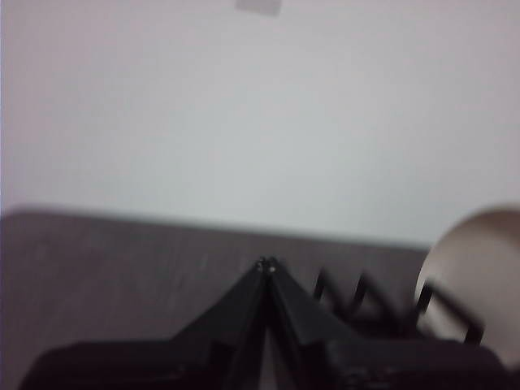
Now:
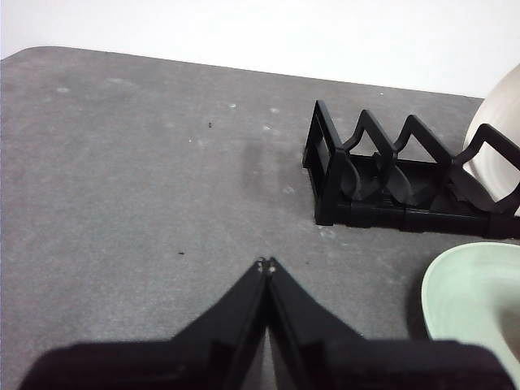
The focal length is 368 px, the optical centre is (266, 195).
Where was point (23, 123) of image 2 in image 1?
out of view
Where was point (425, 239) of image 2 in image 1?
out of view
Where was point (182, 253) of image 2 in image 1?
out of view
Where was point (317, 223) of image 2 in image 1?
out of view
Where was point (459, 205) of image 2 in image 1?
hidden
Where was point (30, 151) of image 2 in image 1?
out of view
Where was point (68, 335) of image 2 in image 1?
out of view
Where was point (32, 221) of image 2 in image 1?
out of view
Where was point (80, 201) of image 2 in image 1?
hidden
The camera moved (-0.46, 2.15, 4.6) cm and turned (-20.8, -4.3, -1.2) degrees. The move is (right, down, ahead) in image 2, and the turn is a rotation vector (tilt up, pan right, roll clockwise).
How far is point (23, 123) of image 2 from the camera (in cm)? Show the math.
In image 1: out of view, so can't triangulate
Estimated depth ≈ 42.1 cm
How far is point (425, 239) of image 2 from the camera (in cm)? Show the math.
In image 1: out of view, so can't triangulate
Estimated depth ≈ 34.3 cm
